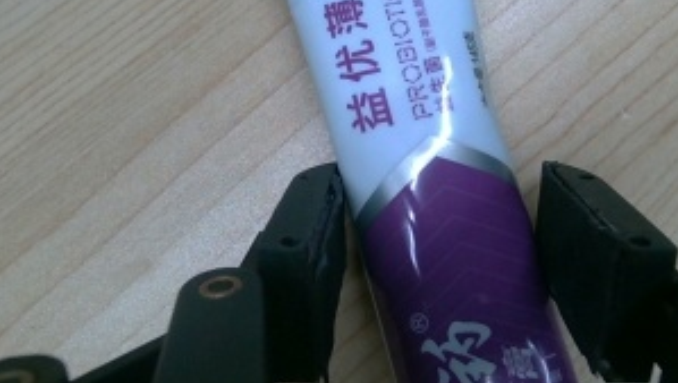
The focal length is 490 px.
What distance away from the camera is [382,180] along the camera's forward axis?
8.2 cm

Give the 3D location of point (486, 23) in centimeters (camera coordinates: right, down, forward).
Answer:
(3.5, -4.0, 11.2)

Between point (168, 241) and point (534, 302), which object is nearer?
point (534, 302)

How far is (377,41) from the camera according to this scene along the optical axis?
97 millimetres

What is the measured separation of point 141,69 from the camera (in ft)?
0.392

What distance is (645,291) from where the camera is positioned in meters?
0.063

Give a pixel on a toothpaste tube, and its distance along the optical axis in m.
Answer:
(420, 164), 0.081 m

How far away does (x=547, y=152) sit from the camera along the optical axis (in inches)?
4.30

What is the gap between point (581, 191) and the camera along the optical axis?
0.247ft

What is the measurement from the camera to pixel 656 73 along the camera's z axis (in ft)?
0.353

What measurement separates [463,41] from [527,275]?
0.042 metres

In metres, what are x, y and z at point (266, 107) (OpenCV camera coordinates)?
(-0.016, -0.020, 0.115)

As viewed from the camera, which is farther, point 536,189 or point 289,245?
point 536,189

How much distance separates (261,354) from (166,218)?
6.8 cm

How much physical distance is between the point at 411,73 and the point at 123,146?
0.072 meters

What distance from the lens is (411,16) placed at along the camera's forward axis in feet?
0.317

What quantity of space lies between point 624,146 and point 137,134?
11.3 centimetres
